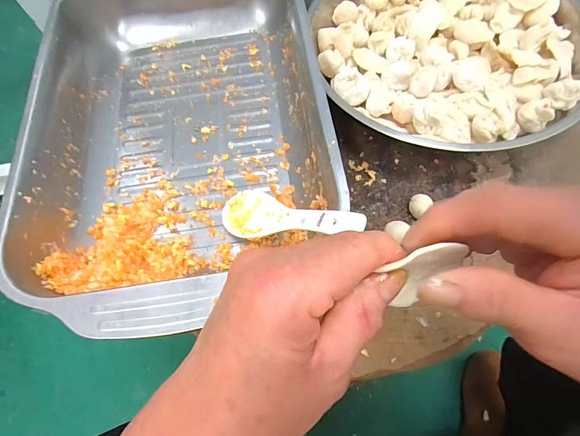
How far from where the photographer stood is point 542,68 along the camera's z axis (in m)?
0.31

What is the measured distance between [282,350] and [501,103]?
0.30m

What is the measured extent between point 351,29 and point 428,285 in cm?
31.1

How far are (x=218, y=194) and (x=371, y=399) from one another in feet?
1.56

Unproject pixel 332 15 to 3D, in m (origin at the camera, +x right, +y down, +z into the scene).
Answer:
(0.047, -0.224, 0.382)

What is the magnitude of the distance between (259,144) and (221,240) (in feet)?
0.34

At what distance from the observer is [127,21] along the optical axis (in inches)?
15.25

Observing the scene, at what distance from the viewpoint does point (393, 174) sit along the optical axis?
313mm

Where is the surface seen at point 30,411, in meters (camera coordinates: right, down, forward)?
(-0.456, 0.339, 0.606)

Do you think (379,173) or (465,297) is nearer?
(465,297)

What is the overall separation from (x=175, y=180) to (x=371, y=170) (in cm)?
18.1

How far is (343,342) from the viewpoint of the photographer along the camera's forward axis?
0.13 meters

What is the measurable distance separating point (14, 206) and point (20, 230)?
1.8cm

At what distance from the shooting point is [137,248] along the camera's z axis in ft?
0.91

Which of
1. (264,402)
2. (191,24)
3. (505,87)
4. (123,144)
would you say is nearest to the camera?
(264,402)

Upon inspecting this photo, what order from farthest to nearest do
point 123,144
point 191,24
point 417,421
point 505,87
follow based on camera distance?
point 417,421, point 191,24, point 123,144, point 505,87

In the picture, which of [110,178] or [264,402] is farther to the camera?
[110,178]

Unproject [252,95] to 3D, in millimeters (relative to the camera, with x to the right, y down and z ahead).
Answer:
(-40, -129, 365)

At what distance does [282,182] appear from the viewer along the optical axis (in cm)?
31.4

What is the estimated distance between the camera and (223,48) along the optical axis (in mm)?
395

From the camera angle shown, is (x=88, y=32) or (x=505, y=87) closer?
(x=505, y=87)

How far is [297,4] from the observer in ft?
1.05

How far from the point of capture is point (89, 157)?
32.3 cm
